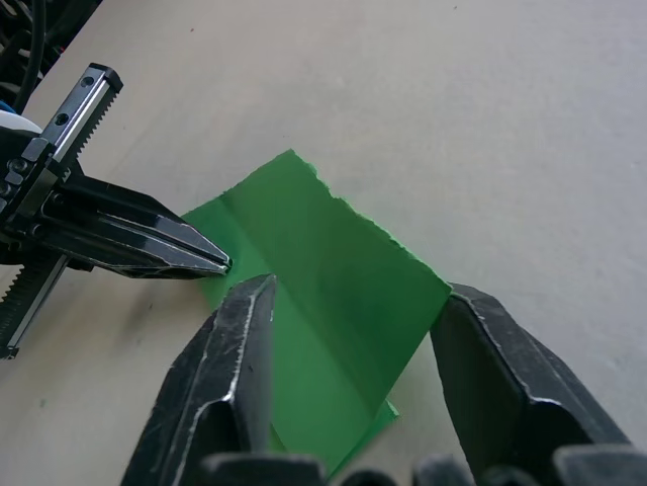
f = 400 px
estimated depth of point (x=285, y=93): 193 mm.
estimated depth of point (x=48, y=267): 159 mm.
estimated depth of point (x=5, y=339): 152 mm.
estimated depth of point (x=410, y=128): 148 mm.
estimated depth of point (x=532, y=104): 127 mm.
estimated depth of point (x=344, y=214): 132 mm.
